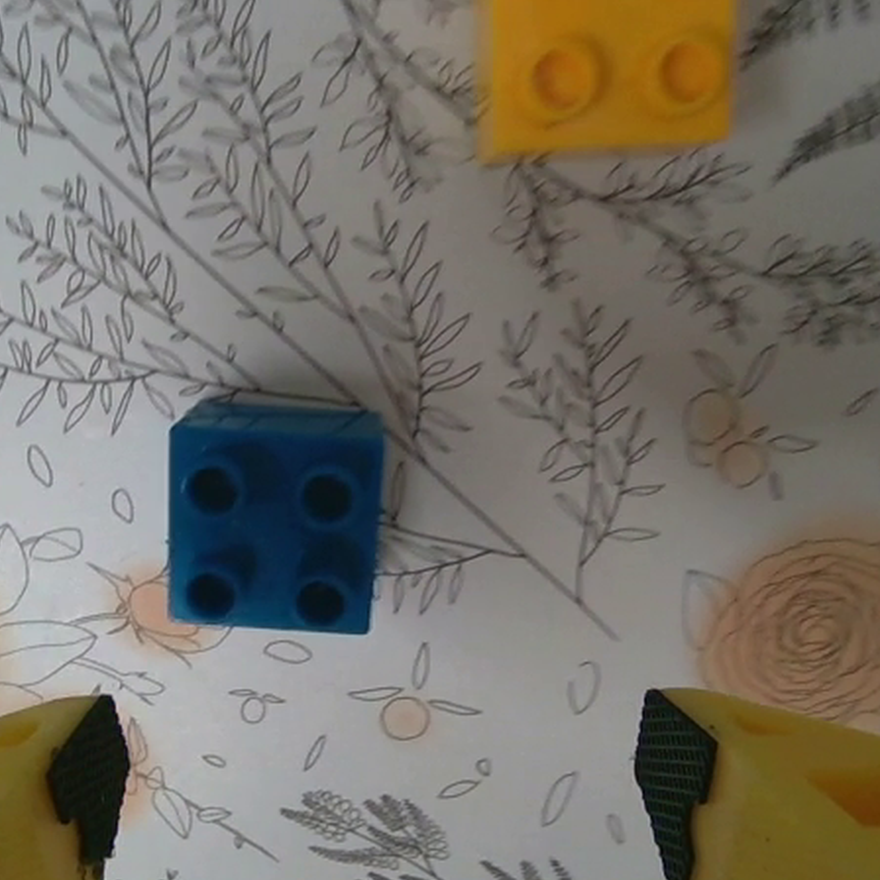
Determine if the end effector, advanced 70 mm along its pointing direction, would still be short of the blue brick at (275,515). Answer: no
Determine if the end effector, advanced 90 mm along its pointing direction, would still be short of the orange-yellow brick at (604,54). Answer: no
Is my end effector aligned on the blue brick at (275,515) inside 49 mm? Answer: yes
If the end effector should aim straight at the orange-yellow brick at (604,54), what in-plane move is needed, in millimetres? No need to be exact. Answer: 29 mm to the right and 75 mm up, then it's aligned.
